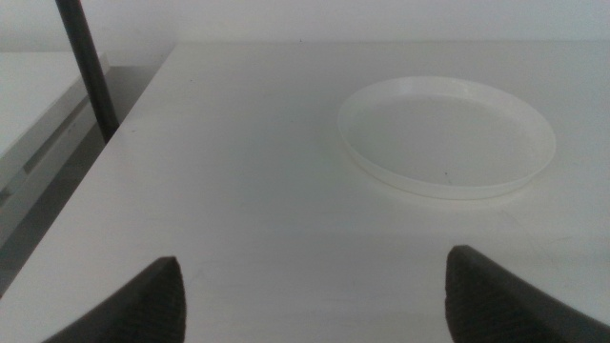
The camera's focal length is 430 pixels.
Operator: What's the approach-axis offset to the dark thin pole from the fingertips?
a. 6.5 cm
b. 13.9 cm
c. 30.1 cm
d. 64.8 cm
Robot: c
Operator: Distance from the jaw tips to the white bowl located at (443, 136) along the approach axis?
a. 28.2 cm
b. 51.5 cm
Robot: a
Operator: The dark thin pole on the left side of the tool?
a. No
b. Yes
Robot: b
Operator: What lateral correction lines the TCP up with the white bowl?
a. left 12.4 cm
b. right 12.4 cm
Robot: b
